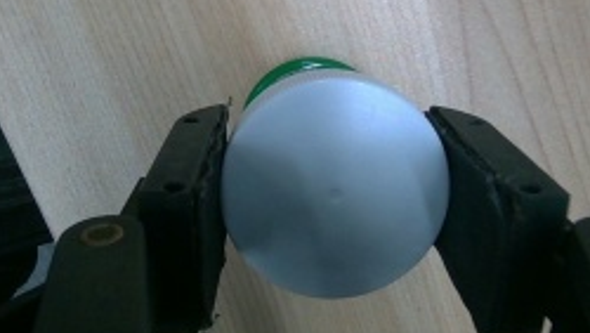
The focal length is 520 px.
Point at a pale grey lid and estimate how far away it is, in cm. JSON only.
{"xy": [333, 201], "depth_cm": 8.1}
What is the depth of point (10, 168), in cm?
25.3
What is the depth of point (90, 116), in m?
0.142
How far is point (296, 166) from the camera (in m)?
0.081
